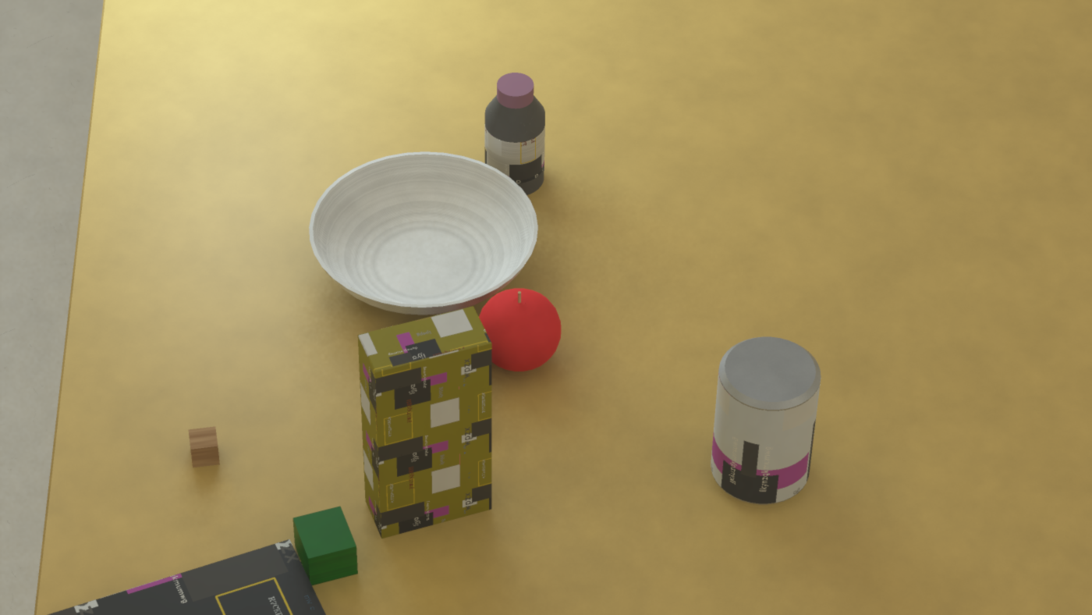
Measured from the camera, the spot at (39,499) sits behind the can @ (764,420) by 0.95 m.
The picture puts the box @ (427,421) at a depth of 1.97 m.
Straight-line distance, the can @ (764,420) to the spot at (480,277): 0.33 m.
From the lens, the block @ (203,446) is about 2.07 m away.
